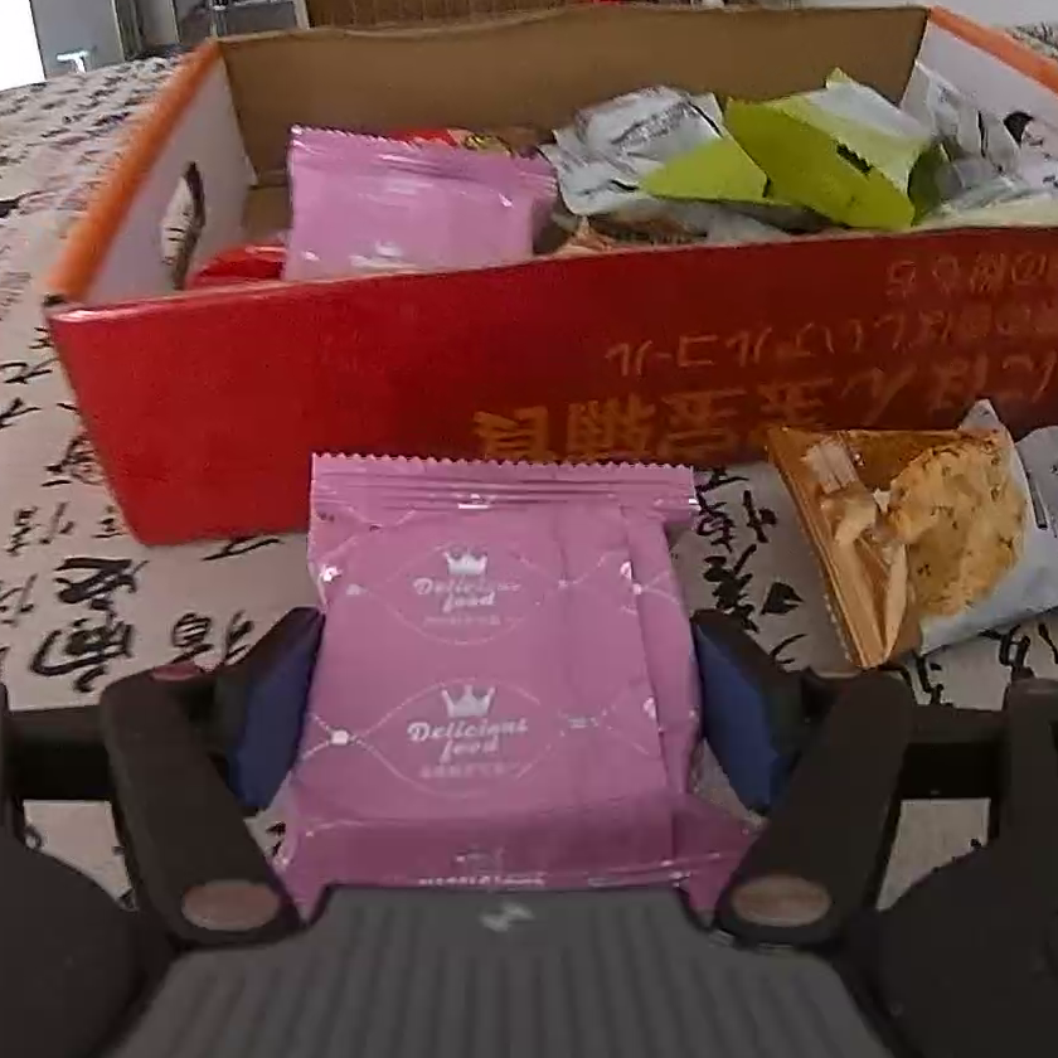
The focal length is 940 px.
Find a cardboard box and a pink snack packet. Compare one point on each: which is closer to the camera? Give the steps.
Cardboard box: pixel (629, 355), depth ≈ 20.0 cm
Pink snack packet: pixel (370, 202), depth ≈ 24.1 cm
Compare the depths: 20.0 < 24.1
Closer to the camera: cardboard box
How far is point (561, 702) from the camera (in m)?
0.130
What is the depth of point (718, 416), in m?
0.215
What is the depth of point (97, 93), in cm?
57.7
